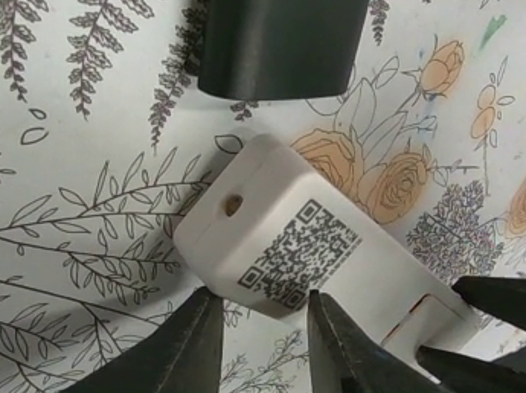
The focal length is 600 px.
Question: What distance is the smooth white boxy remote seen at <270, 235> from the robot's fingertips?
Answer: Around 1.0 in, I'd say.

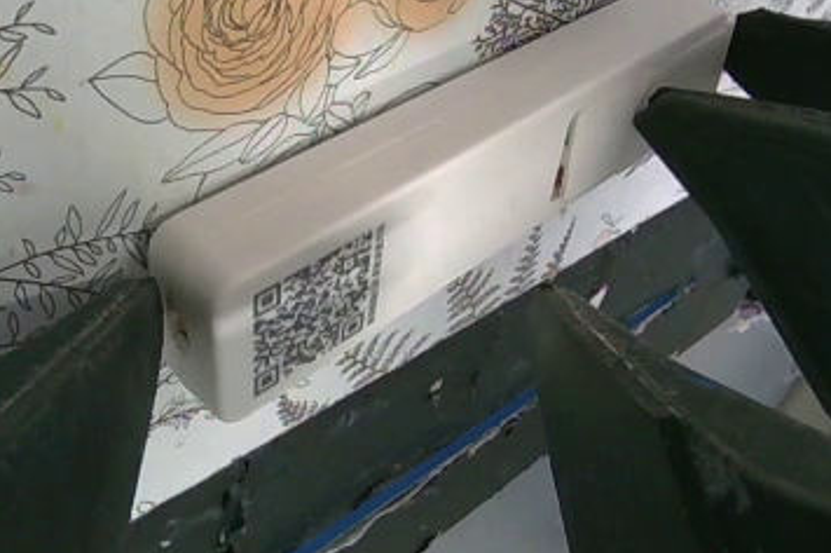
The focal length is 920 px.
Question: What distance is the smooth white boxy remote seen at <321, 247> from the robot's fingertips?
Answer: Around 0.4 in, I'd say.

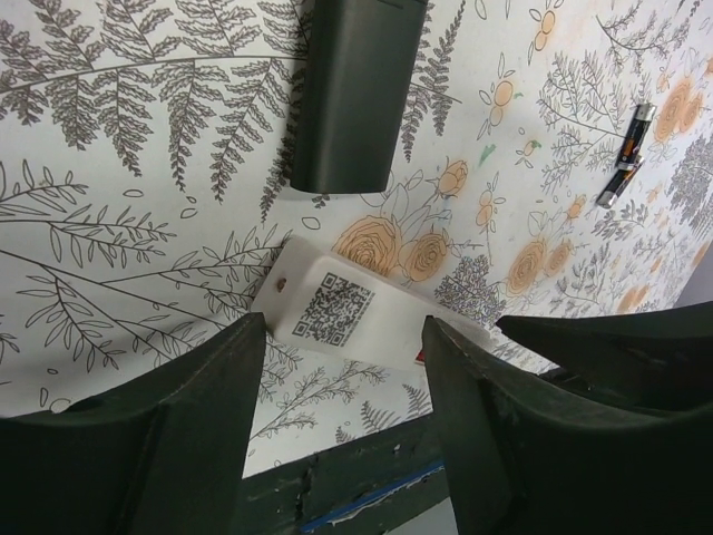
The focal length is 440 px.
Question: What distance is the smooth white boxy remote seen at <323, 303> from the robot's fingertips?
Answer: Around 0.4 in, I'd say.

